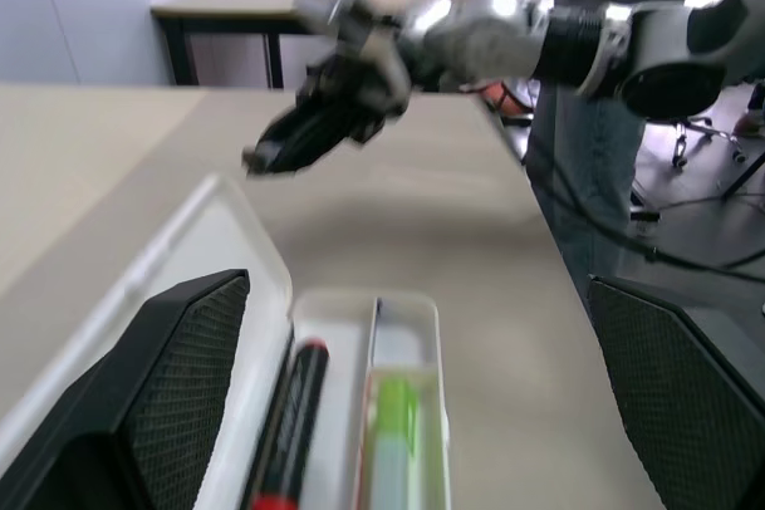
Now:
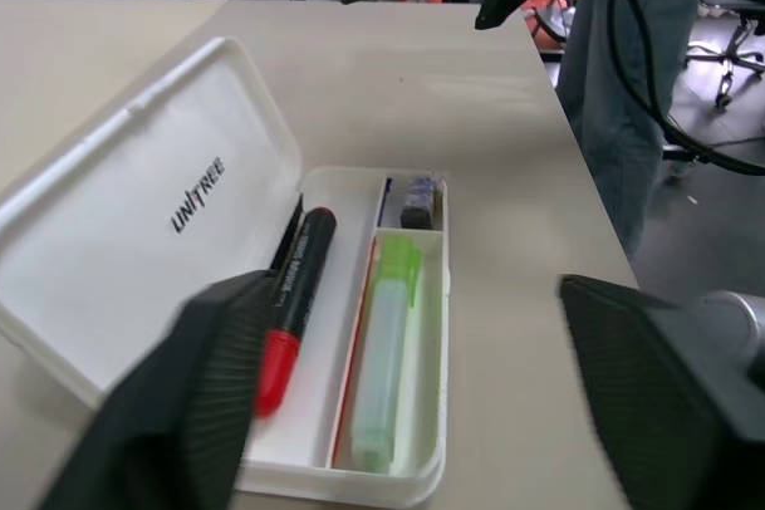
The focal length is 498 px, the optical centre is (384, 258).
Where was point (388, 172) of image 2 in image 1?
[378, 294]
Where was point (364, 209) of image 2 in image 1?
[356, 331]
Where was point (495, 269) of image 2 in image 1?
[491, 401]
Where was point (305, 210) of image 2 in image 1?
[297, 340]
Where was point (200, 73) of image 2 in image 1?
[193, 223]
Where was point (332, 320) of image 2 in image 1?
[330, 473]
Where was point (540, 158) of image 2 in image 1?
[525, 268]
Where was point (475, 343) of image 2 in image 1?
[477, 493]
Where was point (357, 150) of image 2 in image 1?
[344, 263]
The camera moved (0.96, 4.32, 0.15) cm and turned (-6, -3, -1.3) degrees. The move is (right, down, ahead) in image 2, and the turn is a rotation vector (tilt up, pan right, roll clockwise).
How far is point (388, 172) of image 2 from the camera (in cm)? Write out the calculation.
Match in image 1: (378, 294)
Lens distortion: small
Corrected for the turn = (378, 294) rotated by (6, 3, 1.3) degrees = (404, 242)
Shift in y = 242 - 172 = 70 px
Pixels from centre = 242 - 258 = -16 px
Depth = (focal length * move down - pixels from centre * move ahead) / shift = (498 * 4.32 - (-16) * 0.15) / 70 = (2151.36 - (-2.4)) / 70 = 2153.76 / 70 = 30.8 cm
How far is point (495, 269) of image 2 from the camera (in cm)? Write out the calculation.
Match in image 1: (491, 401)
Lens distortion: small
Corrected for the turn = (491, 401) rotated by (6, 3, 1.3) degrees = (513, 350)
Shift in y = 350 - 269 = 81 px
Pixels from centre = 350 - 258 = 92 px
Depth = (focal length * move down - pixels from centre * move ahead) / shift = (498 * 4.32 - 92 * 0.15) / 81 = (2151.36 - 13.8) / 81 = 2137.56 / 81 = 26.4 cm
